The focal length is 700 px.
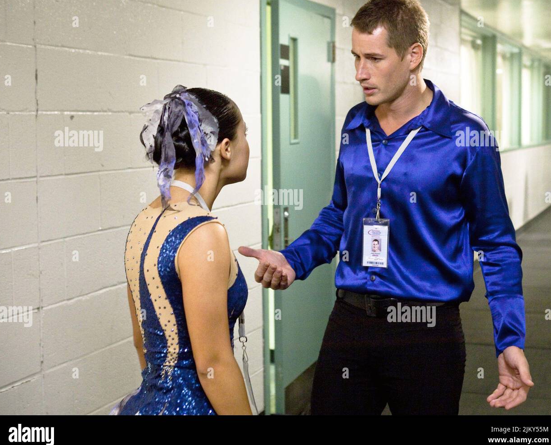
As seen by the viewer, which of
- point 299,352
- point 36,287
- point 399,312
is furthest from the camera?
point 299,352

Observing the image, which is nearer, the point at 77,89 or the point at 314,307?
the point at 77,89

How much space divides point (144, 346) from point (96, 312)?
948 millimetres

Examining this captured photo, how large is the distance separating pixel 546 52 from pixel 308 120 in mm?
10323

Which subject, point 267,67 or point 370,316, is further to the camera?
point 267,67

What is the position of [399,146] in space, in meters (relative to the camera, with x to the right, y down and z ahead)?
(0.33, -0.20, 1.85)

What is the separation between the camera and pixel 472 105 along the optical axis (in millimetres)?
9152

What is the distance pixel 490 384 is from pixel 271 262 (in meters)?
2.74

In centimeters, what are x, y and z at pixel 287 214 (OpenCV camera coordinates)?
(6, -4, 372)

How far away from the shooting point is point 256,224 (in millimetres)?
3506

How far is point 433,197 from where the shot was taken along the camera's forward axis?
177 centimetres

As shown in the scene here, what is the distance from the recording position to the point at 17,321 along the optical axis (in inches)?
83.8

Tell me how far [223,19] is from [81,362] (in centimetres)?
163

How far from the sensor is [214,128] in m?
1.59

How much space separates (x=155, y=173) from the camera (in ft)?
9.15

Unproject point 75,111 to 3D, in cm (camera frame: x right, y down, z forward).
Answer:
(-66, -37, 230)

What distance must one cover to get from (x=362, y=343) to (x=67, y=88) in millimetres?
1260

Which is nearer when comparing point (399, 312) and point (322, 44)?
point (399, 312)

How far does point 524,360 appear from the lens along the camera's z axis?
1.65m

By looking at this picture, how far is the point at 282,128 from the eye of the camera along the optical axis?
11.7 ft

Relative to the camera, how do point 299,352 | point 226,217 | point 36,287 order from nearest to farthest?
point 36,287 < point 226,217 < point 299,352

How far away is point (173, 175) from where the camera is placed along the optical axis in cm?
157

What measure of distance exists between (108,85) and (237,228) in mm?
1093
